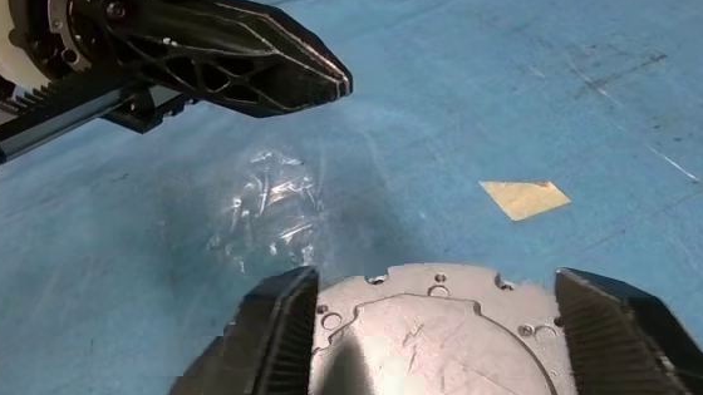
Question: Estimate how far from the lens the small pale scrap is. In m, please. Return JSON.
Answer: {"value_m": 0.201}

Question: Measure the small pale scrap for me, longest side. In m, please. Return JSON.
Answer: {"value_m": 0.029}

